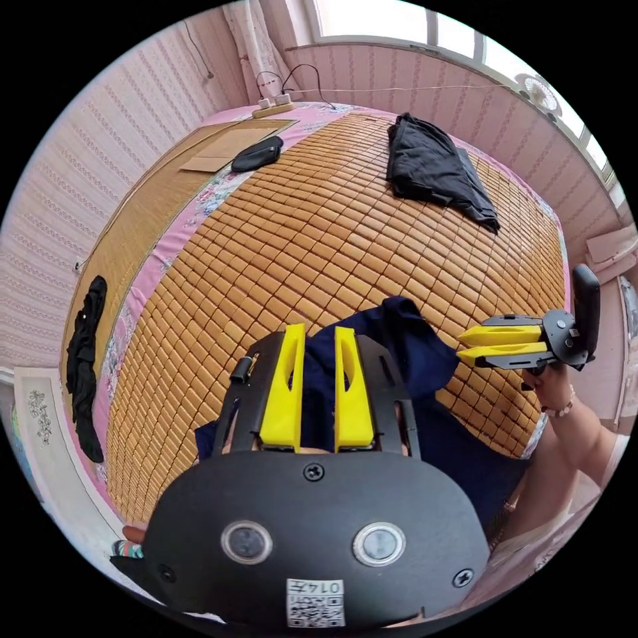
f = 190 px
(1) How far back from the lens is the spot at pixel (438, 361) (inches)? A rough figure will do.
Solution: 9 in.
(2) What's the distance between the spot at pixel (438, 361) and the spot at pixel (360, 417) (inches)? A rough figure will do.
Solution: roughly 9 in
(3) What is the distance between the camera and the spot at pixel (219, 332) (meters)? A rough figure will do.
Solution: The depth is 0.30 m.
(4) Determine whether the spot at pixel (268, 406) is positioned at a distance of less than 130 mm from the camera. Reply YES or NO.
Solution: YES.
